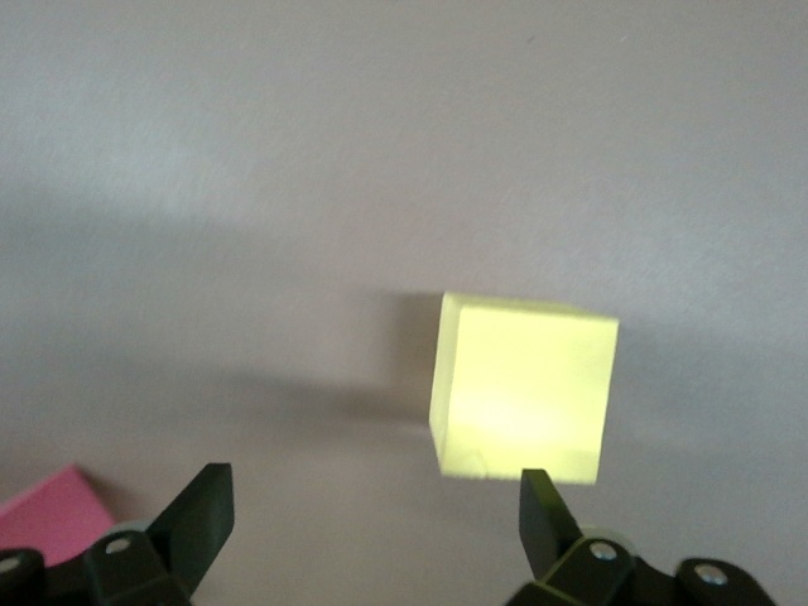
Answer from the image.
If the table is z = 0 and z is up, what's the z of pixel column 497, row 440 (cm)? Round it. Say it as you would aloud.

six centimetres

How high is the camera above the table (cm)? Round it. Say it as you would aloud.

twenty-four centimetres

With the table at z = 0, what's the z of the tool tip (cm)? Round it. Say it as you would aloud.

eight centimetres

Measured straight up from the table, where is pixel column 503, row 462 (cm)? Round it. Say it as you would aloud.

six centimetres

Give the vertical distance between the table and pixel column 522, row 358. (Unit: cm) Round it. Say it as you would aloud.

six centimetres

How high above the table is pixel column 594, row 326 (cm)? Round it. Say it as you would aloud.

six centimetres

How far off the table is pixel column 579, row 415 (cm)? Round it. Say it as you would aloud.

six centimetres

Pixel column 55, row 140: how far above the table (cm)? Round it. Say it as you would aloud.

zero centimetres

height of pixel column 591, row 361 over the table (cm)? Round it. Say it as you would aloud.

six centimetres

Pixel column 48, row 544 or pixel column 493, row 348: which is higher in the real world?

pixel column 493, row 348

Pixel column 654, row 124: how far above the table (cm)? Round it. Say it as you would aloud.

zero centimetres

